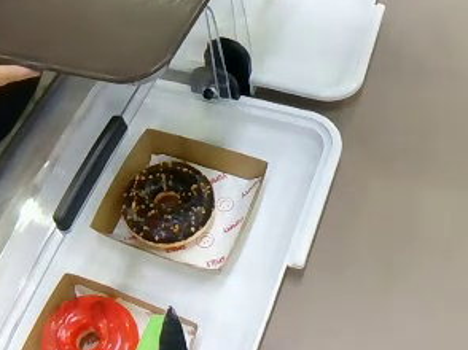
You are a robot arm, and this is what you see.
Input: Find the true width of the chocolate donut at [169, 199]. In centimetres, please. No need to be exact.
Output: 9
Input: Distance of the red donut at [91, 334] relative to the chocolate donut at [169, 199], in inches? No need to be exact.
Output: 6
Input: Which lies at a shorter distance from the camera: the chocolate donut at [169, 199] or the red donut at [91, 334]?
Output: red donut
